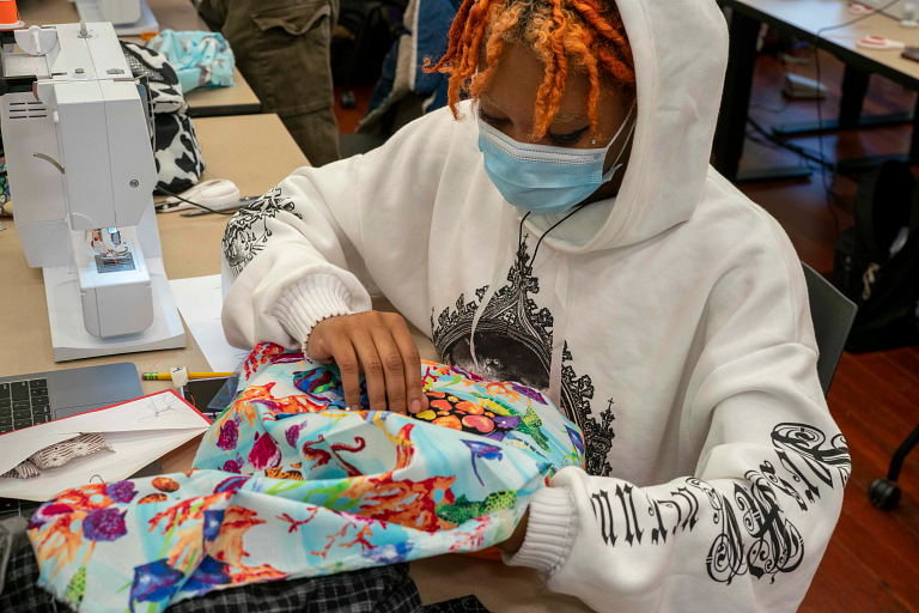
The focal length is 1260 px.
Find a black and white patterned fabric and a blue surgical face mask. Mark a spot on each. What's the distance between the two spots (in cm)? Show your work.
Black and white patterned fabric: pixel (168, 121), depth ≈ 171.6 cm
Blue surgical face mask: pixel (546, 169), depth ≈ 122.8 cm
Difference across the image ≈ 49.6 cm
Depth difference = 171.6 − 122.8 = 48.8 cm
Total distance = √(difference across the image² + depth difference²) = √(49.6² + 48.8²) = 69.6 cm
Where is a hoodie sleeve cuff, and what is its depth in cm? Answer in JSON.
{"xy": [548, 532], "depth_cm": 107.0}
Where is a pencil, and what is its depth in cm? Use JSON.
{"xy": [189, 375], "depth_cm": 137.6}
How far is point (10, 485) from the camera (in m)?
1.194
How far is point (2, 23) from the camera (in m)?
1.389
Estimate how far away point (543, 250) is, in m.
1.332
